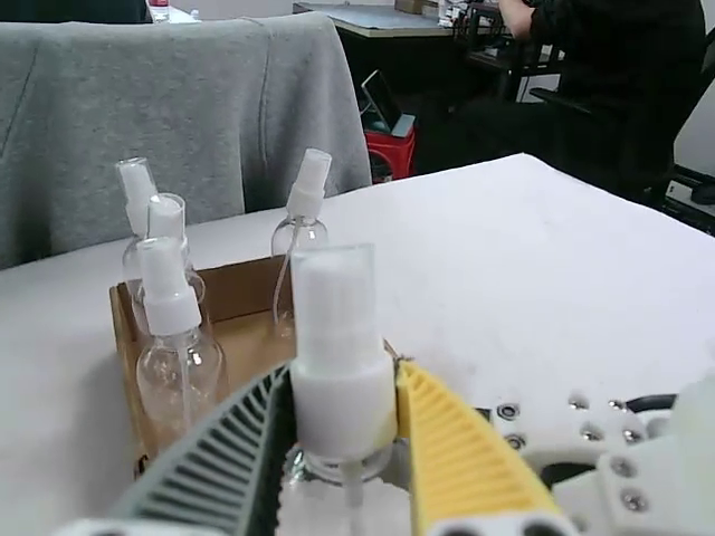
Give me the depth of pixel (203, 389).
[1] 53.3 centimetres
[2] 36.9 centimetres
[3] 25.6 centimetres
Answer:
3
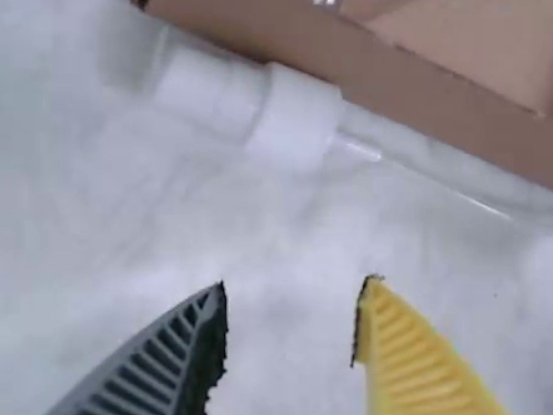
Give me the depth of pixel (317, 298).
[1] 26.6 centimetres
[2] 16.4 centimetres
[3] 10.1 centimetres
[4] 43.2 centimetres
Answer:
2
